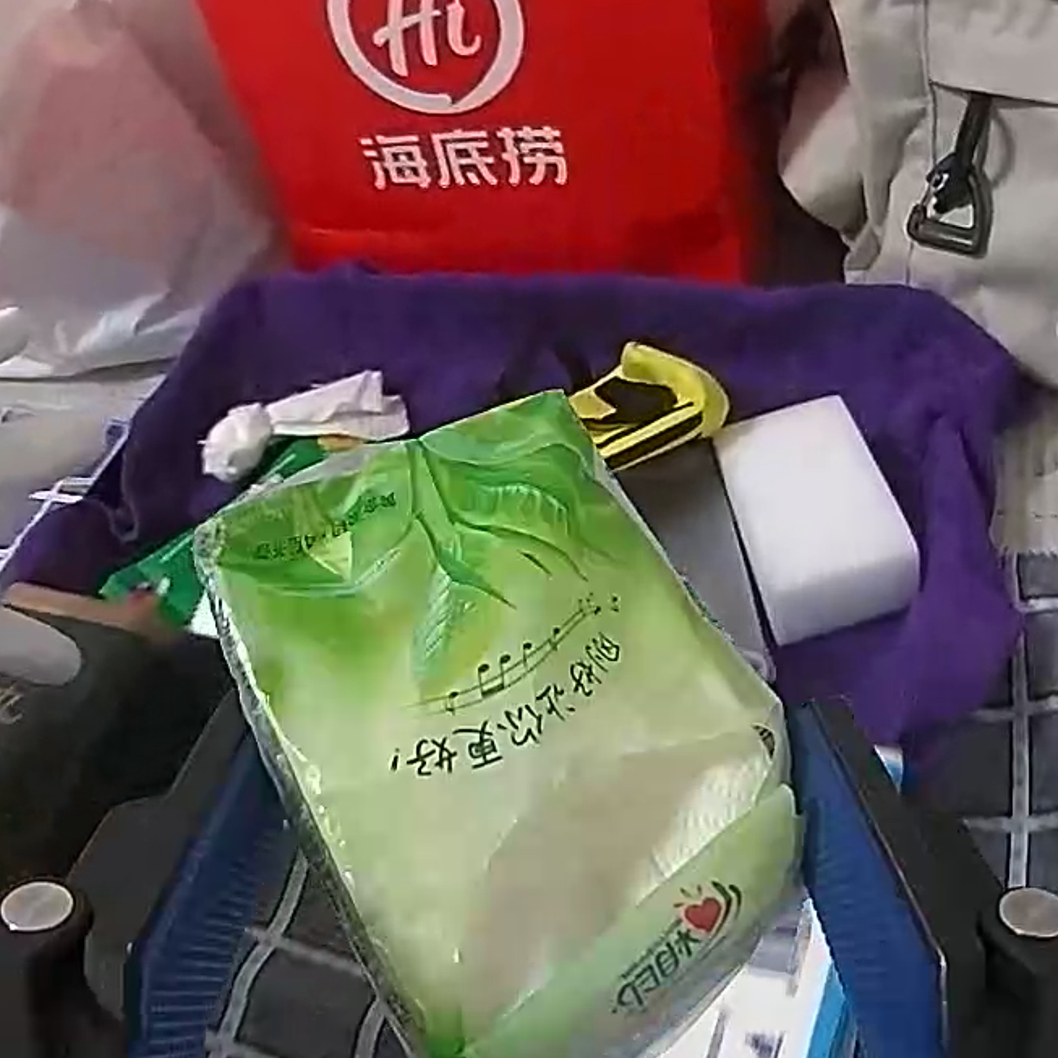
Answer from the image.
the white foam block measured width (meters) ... 0.050
